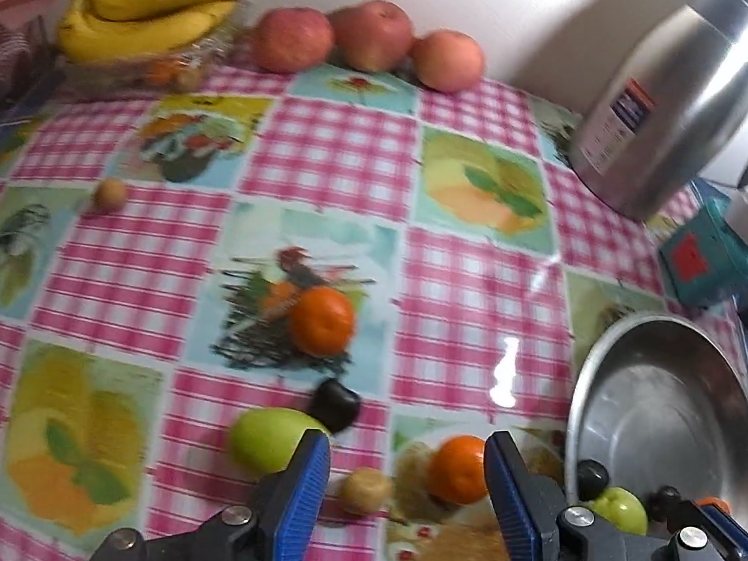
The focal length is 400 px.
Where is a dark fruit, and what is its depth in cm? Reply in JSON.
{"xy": [336, 403], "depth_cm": 19.6}
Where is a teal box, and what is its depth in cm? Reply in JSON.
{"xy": [709, 263], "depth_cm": 27.5}
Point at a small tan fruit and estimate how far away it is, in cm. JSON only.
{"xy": [107, 194], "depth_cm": 20.9}
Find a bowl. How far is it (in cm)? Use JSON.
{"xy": [667, 390], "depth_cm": 27.4}
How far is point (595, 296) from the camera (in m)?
0.291
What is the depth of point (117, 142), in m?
0.244
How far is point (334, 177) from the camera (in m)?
0.274
